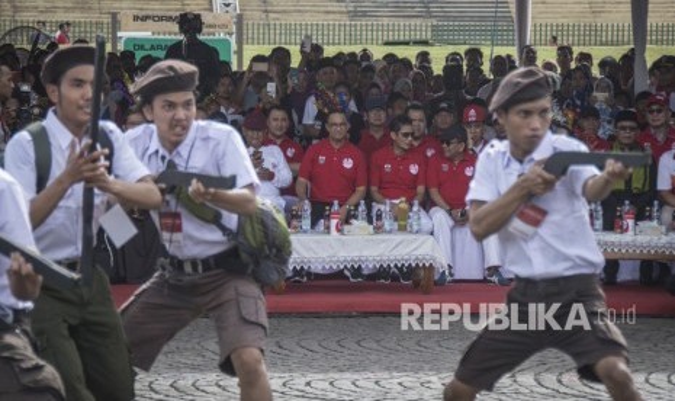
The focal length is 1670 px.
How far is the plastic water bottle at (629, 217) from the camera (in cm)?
1518.8
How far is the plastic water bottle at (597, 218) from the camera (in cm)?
1548.4
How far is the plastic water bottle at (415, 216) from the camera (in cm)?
1545.3
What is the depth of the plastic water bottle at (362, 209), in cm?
1558.6
